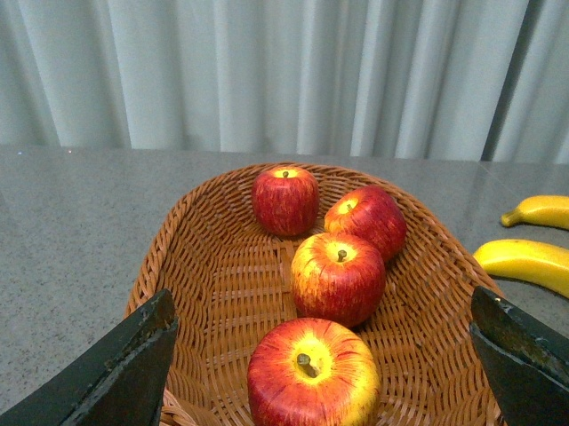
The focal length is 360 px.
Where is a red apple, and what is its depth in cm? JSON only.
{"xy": [285, 197], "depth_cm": 34.0}
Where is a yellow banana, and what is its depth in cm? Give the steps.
Pixel: (536, 262)
Opposite edges: (520, 278), (531, 240)
Span in pixels = sqrt((531 - 520)^2 + (278 - 240)^2) = 40 px
Actual span ≈ 4.0 cm
Depth = focal length * actual span / span in pixels = 360 * 4.0 / 40 = 36.0 cm
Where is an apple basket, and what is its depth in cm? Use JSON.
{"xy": [224, 270], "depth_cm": 33.4}
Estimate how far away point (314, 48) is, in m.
0.56
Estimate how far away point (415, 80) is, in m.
0.59
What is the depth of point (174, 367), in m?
0.20
